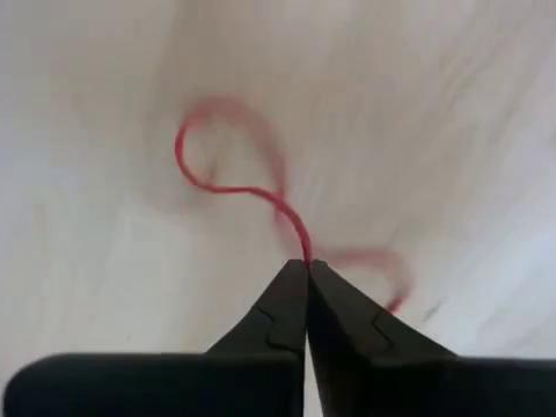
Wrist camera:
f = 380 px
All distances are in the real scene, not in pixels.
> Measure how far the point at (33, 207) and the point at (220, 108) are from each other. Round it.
Best guess: 7 cm.
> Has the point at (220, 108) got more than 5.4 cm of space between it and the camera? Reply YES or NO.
YES
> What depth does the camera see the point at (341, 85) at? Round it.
Somewhere near 12 cm.
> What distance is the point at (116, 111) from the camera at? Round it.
It's about 11 cm away.
